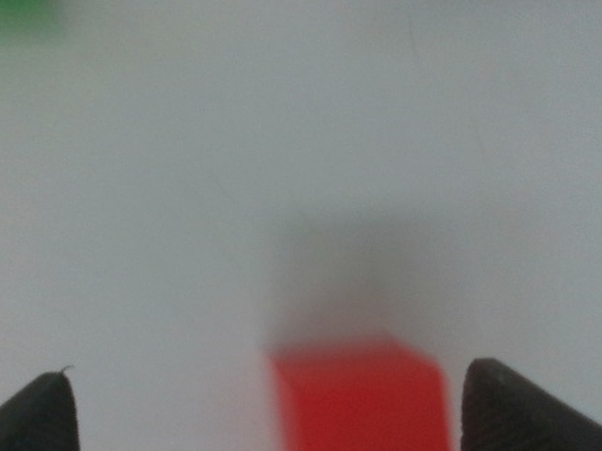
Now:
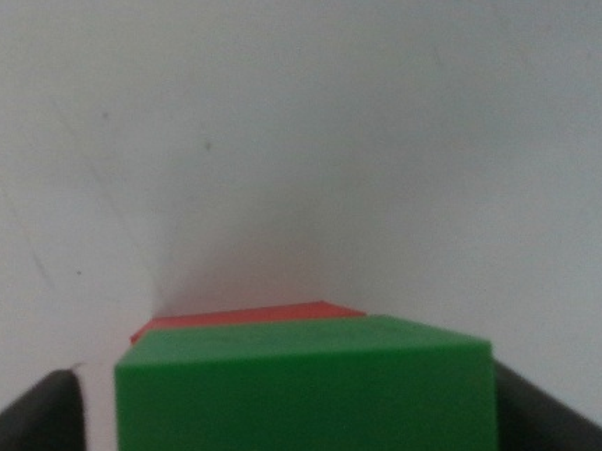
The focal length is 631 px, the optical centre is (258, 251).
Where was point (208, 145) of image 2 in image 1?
[334, 235]
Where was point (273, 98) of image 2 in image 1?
[383, 201]
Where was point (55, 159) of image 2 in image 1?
[222, 244]
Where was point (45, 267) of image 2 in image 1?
[213, 322]
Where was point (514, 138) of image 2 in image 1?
[560, 235]
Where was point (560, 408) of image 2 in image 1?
on the gripper
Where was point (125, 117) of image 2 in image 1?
[274, 214]
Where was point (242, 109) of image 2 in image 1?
[360, 209]
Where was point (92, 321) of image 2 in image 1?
[245, 363]
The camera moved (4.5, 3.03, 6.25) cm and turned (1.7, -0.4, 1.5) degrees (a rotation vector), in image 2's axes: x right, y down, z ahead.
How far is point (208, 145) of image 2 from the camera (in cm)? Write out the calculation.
In image 1: (334, 235)
Lens distortion: small
Without the rotation = (334, 235) rotated by (-1.7, 0.4, -1.5) degrees = (338, 252)
Parallax in x = 338 − 208 = 130 px
Pixels from centre = 338 − 258 = 80 px
Depth = (focal length × move right − pixels from centre × move ahead) / parallax = (631 × 4.5 − 80 × 6.25) / 130 = (2839.5 − 500) / 130 = 2339.5 / 130 = 18.0 cm
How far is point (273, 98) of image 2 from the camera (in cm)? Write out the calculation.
In image 1: (383, 201)
Lens distortion: small
Without the rotation = (383, 201) rotated by (-1.7, 0.4, -1.5) degrees = (386, 216)
Parallax in y = 216 − 98 = 118 px
Pixels from centre = 216 − 251 = -35 px
Depth = (focal length × move down − pixels from centre × move ahead) / parallax = (631 × 3.03 − (-35) × 6.25) / 118 = (1911.93 − (-218.75)) / 118 = 2130.68 / 118 = 18.1 cm
